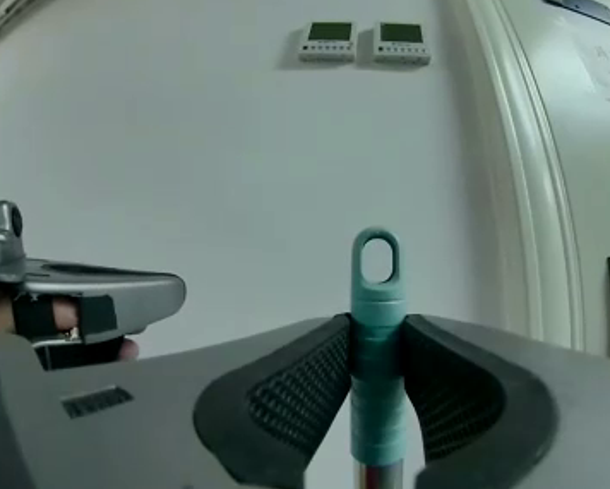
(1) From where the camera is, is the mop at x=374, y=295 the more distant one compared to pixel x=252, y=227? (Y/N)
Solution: N
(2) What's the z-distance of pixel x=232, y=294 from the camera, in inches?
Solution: 11.7
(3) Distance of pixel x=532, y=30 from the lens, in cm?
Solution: 26.1
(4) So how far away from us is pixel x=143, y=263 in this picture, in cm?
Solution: 33.0
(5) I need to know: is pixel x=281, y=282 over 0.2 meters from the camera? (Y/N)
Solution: Y
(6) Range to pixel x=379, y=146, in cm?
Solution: 28.9
